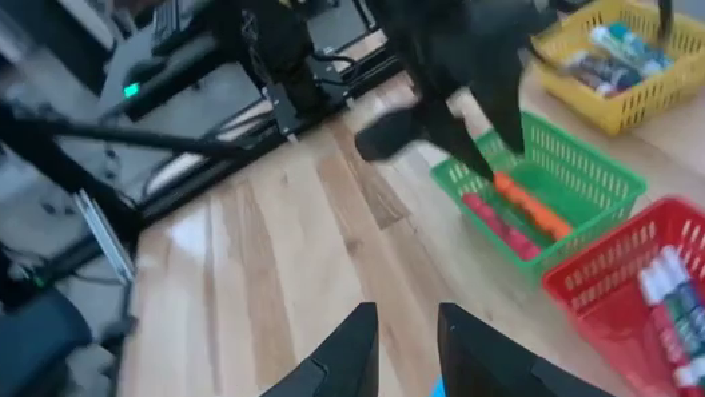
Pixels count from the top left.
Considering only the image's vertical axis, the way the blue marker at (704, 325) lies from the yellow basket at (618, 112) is down.
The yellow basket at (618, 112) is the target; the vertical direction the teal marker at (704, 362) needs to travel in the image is up.
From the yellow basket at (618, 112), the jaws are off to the left as seen in the photo.
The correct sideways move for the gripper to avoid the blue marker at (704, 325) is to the left.
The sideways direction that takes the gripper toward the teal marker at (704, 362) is right.
